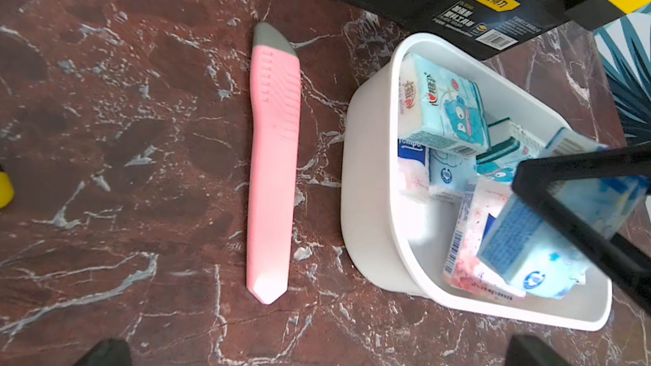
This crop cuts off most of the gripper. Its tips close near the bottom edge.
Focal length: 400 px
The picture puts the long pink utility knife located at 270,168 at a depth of 233 millimeters.
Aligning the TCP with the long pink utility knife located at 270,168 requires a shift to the left.
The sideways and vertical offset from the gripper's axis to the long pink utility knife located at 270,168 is 28 millimeters left and 37 millimeters down.
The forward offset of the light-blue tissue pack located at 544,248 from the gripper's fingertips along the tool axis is 100 millimeters.
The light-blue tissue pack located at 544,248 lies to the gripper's right.
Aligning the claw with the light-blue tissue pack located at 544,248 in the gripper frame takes 122 millimeters right and 62 millimeters down.
